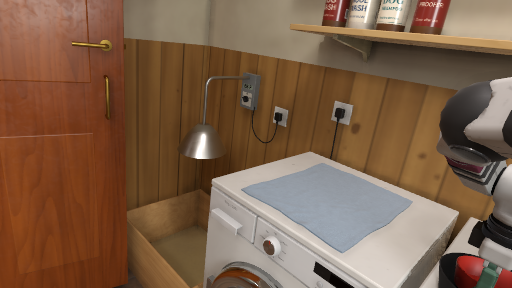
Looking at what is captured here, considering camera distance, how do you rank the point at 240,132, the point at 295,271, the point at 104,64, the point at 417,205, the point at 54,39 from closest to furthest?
the point at 295,271 < the point at 417,205 < the point at 54,39 < the point at 104,64 < the point at 240,132

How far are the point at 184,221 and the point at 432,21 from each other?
175.4cm

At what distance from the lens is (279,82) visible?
58.71 inches

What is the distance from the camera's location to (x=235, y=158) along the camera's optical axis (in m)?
1.813

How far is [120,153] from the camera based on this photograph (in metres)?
1.359

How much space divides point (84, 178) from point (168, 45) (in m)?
0.810

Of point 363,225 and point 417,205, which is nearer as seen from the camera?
point 363,225

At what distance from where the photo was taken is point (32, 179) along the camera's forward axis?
121.6 centimetres

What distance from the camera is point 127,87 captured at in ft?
5.196

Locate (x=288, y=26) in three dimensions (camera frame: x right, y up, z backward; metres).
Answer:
(0.148, 0.537, -1.405)

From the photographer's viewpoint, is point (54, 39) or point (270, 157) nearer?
point (54, 39)

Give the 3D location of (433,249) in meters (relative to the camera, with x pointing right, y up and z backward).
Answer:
(0.485, -0.288, -0.840)

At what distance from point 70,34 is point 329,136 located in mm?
1082

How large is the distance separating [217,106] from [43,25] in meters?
0.957

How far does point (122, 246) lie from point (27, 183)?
1.721ft

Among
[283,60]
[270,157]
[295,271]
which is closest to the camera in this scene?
[295,271]

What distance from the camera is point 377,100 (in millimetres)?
1165

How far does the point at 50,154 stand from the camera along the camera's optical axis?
1218 millimetres

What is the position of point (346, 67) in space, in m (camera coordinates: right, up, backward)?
(0.363, 0.307, -1.234)

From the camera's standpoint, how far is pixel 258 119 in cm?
163.0

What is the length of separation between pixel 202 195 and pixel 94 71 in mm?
1083

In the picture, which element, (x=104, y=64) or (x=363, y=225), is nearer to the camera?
(x=363, y=225)

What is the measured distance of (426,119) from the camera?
3.460 feet
